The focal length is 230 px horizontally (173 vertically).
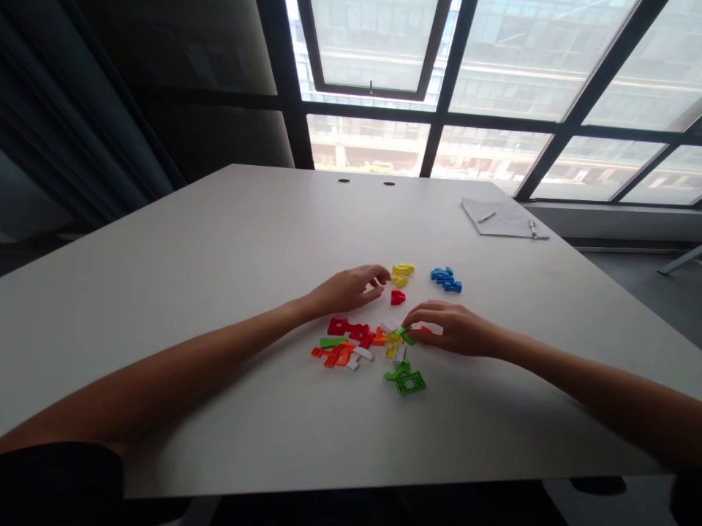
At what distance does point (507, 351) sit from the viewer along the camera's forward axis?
24.8 centimetres

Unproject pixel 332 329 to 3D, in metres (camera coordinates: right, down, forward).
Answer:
(-0.026, 0.142, 0.379)

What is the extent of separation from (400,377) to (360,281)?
183 millimetres

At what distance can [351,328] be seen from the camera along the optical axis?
36.9cm

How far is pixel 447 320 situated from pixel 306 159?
1.661 metres

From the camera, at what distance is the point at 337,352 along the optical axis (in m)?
0.336

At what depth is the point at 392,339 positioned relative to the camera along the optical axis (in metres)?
0.346

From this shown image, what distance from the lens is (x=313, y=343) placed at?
350 mm

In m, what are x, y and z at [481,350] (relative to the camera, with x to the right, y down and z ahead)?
(0.163, 0.145, 0.263)

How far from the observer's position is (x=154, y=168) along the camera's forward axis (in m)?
1.549

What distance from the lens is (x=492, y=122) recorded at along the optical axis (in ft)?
4.068

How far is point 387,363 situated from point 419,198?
766 millimetres

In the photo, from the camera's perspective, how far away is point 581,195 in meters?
1.565

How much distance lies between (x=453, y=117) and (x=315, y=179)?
991 mm

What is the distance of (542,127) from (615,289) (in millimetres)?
1634

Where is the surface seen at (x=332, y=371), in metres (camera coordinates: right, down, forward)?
(-0.022, 0.197, 0.321)

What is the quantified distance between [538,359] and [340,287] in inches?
10.96

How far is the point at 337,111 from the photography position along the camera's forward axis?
123.2 centimetres
